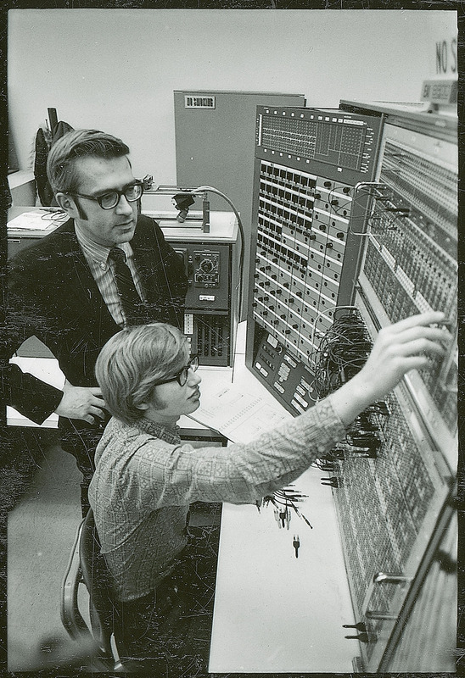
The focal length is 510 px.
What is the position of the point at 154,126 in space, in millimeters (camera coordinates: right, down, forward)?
(-196, -536, 1282)

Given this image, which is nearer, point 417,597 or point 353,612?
point 417,597

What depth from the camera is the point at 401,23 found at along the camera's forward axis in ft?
3.57

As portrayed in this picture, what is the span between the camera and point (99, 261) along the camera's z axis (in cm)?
124

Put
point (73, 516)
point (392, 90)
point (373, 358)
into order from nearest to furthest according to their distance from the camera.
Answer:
point (373, 358) < point (392, 90) < point (73, 516)

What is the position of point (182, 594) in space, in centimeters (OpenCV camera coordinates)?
(-13, 66, 131)

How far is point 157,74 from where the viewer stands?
3.89 feet

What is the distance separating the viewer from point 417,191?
3.34 ft

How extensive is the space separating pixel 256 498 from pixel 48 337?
681mm

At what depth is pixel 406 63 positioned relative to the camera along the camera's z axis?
1083mm

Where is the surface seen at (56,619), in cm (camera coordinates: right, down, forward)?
(-51, 81, 146)

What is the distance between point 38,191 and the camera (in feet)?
4.14

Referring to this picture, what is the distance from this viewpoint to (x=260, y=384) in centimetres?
165

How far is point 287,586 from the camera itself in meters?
1.30

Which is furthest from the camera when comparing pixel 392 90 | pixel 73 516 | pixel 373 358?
pixel 73 516

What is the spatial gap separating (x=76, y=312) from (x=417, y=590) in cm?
98

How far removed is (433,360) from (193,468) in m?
0.49

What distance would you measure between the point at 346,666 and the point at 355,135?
4.21 ft

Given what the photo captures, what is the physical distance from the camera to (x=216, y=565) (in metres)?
1.33

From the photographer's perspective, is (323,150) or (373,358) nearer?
(373,358)

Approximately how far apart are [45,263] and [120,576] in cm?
79

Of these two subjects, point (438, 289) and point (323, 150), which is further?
point (323, 150)

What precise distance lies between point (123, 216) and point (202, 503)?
0.84 metres
